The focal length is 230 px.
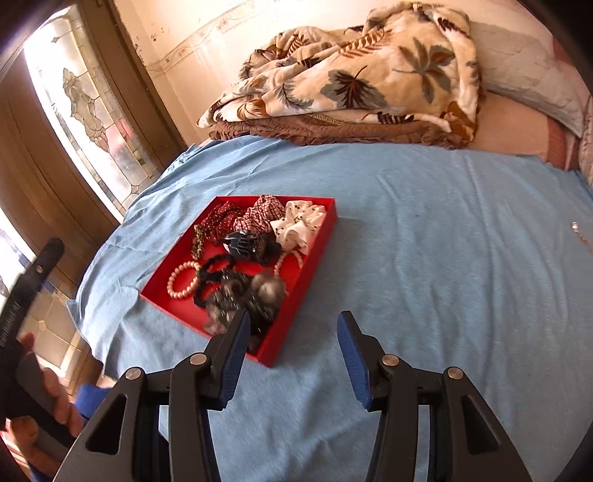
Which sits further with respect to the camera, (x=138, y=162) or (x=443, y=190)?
(x=138, y=162)

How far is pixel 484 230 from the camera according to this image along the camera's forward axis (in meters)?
0.237

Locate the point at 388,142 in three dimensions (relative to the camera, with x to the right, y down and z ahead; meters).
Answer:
(0.229, -0.269, 0.457)

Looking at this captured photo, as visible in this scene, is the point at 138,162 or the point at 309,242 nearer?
the point at 309,242

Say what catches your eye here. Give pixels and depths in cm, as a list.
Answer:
- blue bedspread [426, 241]: 26.3 cm

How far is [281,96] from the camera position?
480 mm

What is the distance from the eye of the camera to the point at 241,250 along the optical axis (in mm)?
308

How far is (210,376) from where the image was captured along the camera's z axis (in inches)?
2.74

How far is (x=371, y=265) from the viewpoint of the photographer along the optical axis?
267 millimetres

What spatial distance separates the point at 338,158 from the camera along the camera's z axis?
455mm

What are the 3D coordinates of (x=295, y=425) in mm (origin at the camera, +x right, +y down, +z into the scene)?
(3, 156, 167)

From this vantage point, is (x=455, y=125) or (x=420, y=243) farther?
(x=455, y=125)

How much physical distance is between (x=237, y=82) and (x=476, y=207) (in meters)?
0.855

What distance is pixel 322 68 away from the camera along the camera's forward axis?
1.338 ft

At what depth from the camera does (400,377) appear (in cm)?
6.4

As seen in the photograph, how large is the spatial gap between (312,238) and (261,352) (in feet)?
0.487

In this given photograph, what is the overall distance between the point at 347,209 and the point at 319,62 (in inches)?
17.37

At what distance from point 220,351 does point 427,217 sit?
0.318 metres
